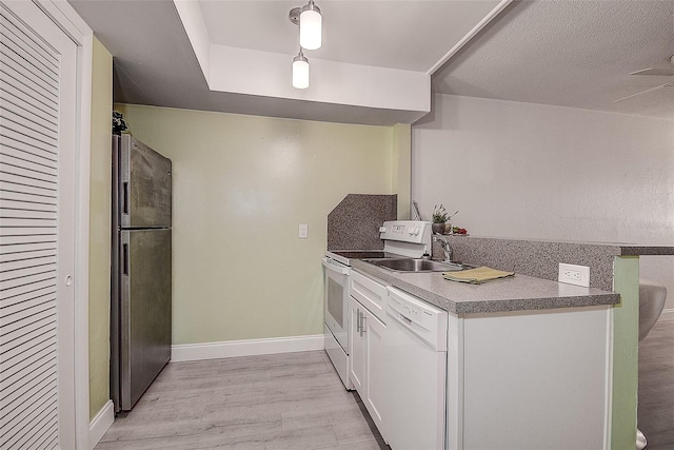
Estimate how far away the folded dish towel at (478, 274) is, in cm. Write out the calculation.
Endpoints: (442, 275), (514, 273)
True size: about 33.2 cm
Apparent size = sqrt((514 - 442)^2 + (275 - 273)^2) = 72 px
Focal length: about 330 px
Depth = focal length * true size / apparent size = 330 * 33.2 / 72 = 152.2 cm
